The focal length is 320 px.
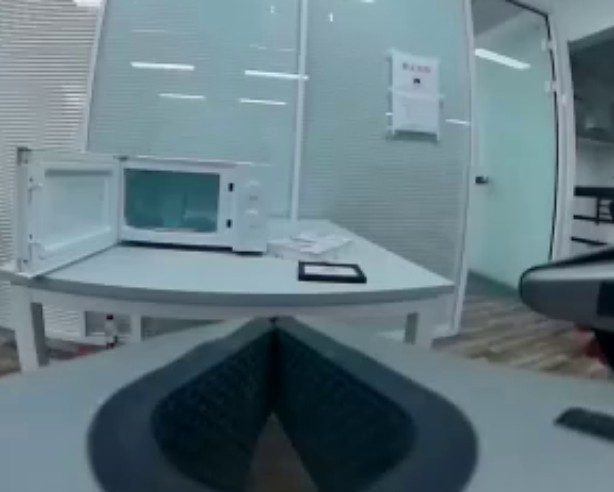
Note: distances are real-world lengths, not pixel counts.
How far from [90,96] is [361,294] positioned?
5.044 ft

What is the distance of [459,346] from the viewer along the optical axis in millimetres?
1924

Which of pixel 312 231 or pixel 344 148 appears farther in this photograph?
pixel 344 148

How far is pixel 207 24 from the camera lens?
130.9 cm

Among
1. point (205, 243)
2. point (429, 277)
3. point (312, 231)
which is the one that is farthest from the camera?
point (312, 231)

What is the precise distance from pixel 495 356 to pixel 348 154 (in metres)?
1.451

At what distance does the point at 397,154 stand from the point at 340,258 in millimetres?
1044

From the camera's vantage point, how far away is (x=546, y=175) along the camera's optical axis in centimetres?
218.7

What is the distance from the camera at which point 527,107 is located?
207.2cm

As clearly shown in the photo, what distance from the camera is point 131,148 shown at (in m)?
1.375

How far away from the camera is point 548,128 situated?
2093 millimetres

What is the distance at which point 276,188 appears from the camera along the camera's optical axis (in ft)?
5.215

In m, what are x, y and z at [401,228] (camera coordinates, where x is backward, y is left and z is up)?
(-1.818, -0.536, 0.086)

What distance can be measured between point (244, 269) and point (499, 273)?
2.206m

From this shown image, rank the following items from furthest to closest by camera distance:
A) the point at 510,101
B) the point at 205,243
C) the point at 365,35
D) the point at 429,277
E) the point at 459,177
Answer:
the point at 510,101
the point at 459,177
the point at 365,35
the point at 205,243
the point at 429,277

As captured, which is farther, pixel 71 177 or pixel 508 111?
pixel 508 111

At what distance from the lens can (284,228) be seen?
1366 millimetres

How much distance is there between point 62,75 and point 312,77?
132.1cm

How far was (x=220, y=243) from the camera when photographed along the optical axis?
888 mm

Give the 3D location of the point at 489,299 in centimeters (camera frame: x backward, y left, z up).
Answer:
(-248.3, -143.6, -46.6)

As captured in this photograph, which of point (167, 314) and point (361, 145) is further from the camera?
point (361, 145)

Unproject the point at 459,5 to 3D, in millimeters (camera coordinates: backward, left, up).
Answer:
(-1611, -1040, 1475)

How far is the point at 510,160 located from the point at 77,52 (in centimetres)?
285.0
